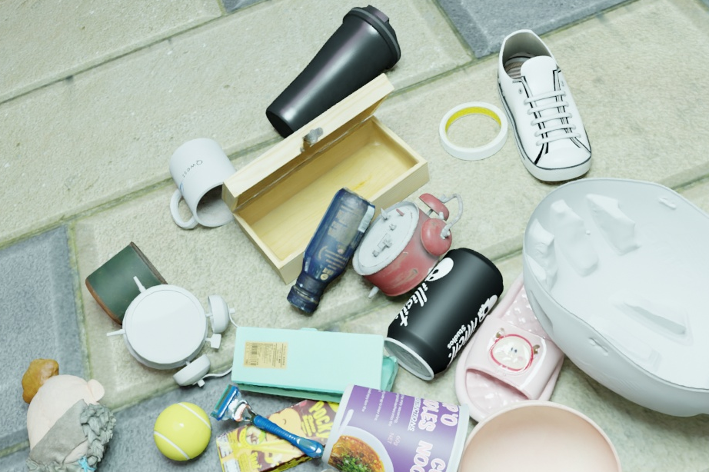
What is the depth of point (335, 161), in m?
0.872
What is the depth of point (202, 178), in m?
0.965
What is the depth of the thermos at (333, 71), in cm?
105.5
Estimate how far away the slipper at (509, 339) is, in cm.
79.4
